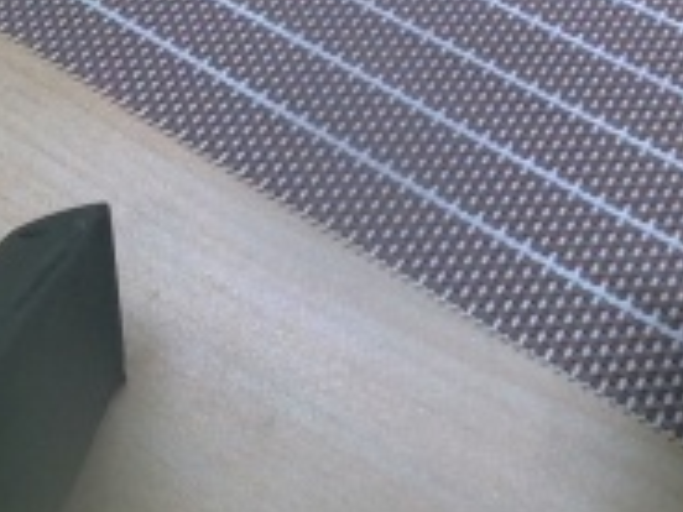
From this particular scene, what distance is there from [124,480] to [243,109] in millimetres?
56

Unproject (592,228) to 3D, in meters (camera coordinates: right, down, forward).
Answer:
(0.036, -0.004, 0.115)

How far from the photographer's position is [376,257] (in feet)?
0.369

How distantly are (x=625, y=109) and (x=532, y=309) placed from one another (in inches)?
1.49

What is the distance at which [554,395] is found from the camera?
0.104 m

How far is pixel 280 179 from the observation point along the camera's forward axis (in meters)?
0.118

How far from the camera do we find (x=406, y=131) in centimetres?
12.1

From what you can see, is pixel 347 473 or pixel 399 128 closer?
pixel 347 473

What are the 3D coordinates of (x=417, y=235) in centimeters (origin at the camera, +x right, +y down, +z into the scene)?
(1.1, -0.3, 11.4)

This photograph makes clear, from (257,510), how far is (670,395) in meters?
0.054

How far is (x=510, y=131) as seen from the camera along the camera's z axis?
12.2 cm

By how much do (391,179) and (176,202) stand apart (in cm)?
3.1

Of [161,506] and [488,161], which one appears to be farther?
[488,161]

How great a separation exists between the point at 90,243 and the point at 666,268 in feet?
0.251

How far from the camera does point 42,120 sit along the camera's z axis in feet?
0.400

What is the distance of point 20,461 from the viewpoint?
6.8cm

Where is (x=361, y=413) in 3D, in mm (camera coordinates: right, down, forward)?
(3, 20, 103)

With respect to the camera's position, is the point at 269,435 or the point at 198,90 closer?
the point at 269,435

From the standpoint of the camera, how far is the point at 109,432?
0.102 metres

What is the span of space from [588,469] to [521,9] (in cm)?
7.5

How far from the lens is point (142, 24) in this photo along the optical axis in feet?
0.428
